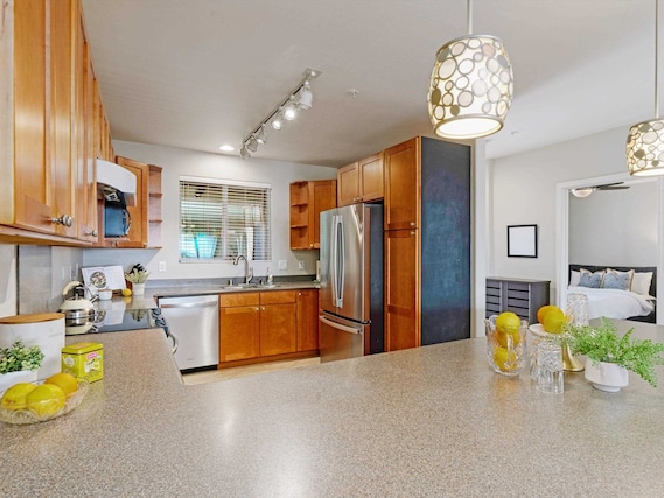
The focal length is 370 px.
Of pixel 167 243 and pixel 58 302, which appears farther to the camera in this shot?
pixel 167 243

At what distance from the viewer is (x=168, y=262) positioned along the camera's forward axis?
4.21 meters

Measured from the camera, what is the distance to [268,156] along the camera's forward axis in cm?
462

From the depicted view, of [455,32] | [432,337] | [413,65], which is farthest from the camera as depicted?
[432,337]

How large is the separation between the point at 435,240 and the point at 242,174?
2675 mm

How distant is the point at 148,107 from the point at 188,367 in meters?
2.52

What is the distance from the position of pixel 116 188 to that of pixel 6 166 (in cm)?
138

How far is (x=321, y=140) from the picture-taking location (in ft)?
13.0

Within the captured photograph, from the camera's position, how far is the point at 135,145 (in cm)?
401

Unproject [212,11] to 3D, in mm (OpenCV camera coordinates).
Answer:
(-587, -1173, 1808)

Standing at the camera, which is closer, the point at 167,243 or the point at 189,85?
the point at 189,85

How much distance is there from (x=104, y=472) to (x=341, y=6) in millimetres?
1988

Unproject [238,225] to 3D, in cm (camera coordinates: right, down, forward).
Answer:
(-118, -30, 466)

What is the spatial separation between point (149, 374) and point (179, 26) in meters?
1.75

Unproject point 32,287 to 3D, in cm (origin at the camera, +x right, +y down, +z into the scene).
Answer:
(-155, 20, 188)

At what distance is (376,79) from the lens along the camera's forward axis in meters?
2.57

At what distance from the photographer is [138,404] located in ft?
3.30

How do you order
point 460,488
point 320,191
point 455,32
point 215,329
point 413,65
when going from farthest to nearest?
point 320,191, point 215,329, point 413,65, point 455,32, point 460,488

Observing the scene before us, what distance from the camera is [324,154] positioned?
455 cm

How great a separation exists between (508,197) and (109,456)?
17.2ft

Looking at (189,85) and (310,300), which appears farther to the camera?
(310,300)

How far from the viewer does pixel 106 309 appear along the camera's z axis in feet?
9.04

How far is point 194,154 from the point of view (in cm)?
432
